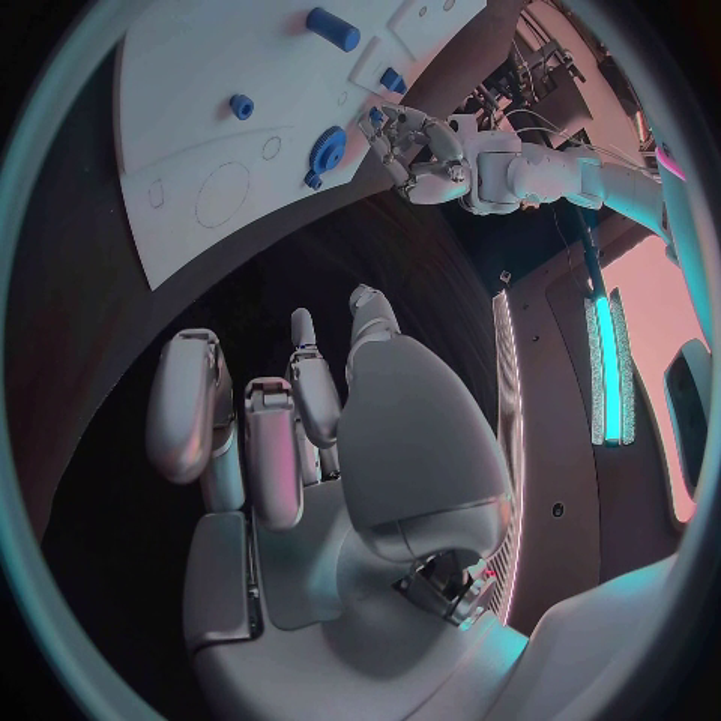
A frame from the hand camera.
Input: Tell me the distance from the viewpoint to pixel column 235, row 173. (in centimeters)
Output: 16.3 centimeters
Input: What distance separates pixel column 266, row 149 from the camera? (in centimeters)
Output: 17.5 centimeters
Input: Is pixel column 241, row 161 less than 6 centimeters from the camera? Answer yes or no.
Output: No
